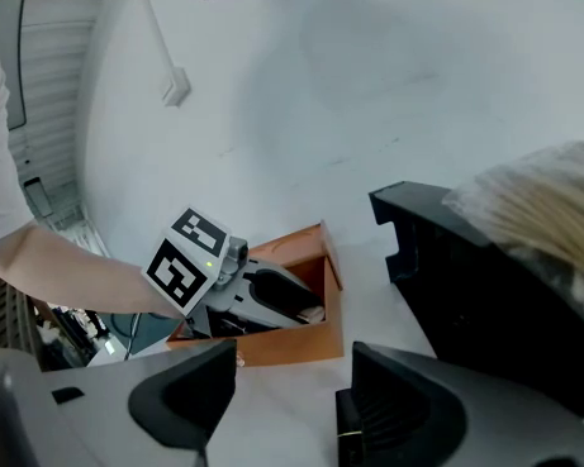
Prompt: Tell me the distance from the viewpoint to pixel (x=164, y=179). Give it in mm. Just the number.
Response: 651

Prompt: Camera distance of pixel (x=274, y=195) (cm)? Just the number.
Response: 44.8

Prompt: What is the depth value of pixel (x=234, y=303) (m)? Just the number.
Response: 0.174

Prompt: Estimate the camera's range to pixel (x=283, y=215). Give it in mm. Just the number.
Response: 459

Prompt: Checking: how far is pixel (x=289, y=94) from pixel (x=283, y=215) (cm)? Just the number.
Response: 26.1

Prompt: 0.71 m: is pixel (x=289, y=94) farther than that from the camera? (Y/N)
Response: N

